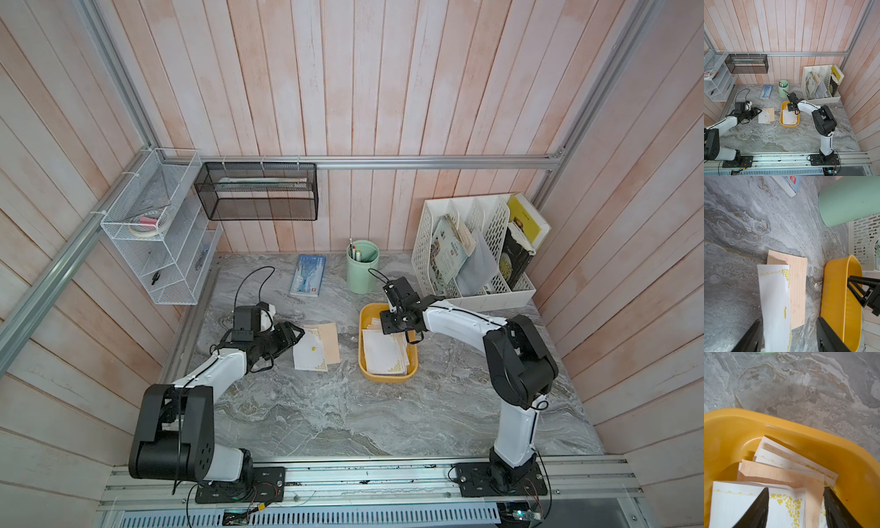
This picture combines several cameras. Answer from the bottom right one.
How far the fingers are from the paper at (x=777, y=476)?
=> 0.033 m
